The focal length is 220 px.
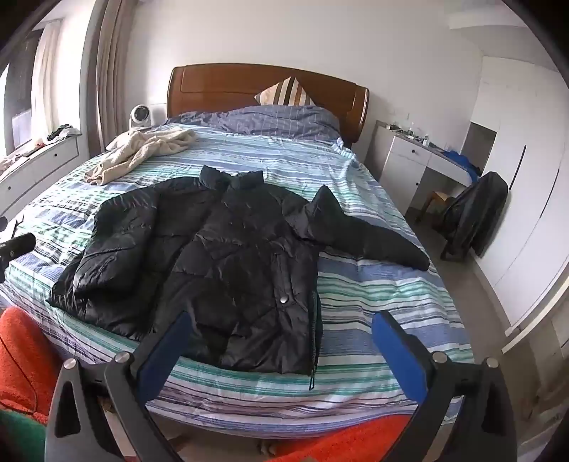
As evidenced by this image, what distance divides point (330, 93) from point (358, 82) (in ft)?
1.16

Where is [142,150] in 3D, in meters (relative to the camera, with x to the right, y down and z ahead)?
(-0.622, -0.430, 0.771)

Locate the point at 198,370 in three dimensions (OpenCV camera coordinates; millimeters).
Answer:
(-116, 175, 261)

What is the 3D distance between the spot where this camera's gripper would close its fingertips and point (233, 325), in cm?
19.5

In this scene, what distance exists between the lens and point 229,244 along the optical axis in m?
0.43

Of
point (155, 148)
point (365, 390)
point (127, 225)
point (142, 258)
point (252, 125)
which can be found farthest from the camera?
point (252, 125)

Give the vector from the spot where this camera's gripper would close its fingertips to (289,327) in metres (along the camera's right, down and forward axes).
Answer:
(0.012, 0.081, 0.176)

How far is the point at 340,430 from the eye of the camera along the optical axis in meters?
0.27

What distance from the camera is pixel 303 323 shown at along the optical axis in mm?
303

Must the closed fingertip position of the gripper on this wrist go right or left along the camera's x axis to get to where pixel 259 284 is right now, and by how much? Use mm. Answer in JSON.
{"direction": "left", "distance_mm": 38}

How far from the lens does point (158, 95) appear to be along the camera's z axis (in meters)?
1.63

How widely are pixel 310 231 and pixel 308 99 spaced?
1603mm

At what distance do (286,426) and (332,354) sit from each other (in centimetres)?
15.1

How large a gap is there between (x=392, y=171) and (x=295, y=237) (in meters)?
1.62

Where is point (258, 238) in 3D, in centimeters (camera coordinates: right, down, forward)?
(-4.8, -1.8, 47.3)

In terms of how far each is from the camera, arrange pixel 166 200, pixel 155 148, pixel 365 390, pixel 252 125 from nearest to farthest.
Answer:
pixel 365 390 → pixel 166 200 → pixel 155 148 → pixel 252 125

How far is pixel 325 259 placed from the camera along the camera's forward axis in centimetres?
50.7

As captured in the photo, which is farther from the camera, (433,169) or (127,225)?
(433,169)

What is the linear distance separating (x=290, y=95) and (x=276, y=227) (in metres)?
1.56

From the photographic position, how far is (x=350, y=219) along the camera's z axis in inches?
22.09

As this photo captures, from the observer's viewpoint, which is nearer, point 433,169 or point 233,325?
point 233,325

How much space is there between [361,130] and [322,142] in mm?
644

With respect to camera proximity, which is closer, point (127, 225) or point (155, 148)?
point (127, 225)

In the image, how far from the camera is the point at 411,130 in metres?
1.79

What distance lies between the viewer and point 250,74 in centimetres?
147.7

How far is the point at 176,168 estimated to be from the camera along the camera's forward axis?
78.4 centimetres

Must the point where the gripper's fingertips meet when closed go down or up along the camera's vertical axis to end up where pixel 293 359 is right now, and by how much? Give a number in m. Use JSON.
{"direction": "down", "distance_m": 0.110}
